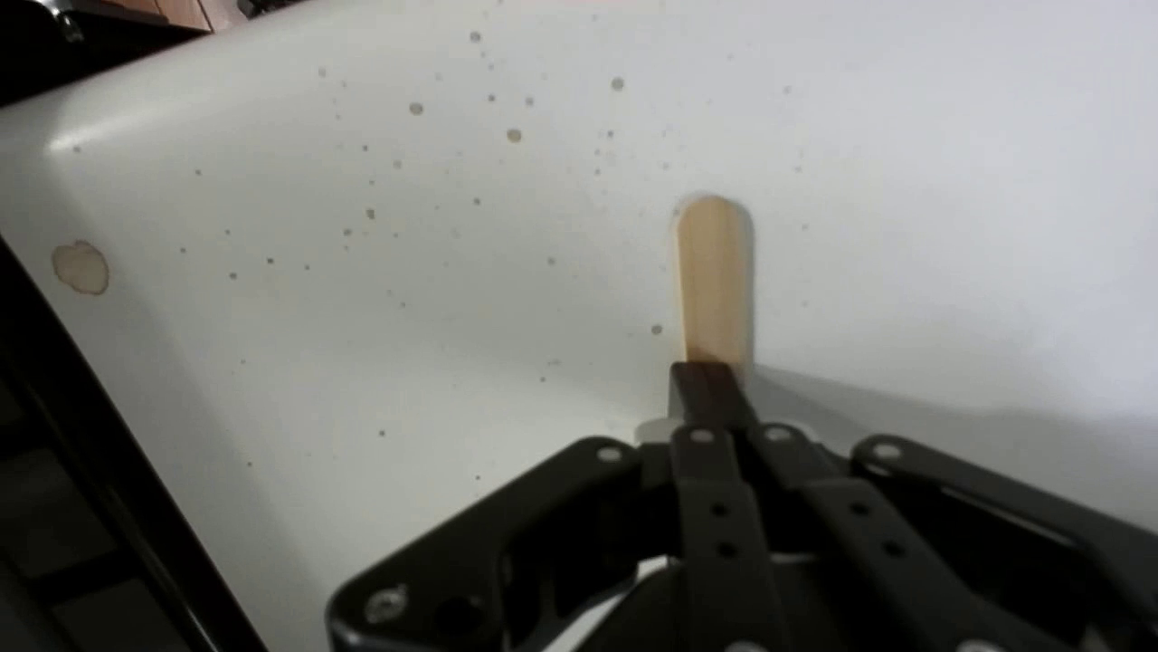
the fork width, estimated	0.7 inches
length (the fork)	1.6 inches
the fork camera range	6.2 inches
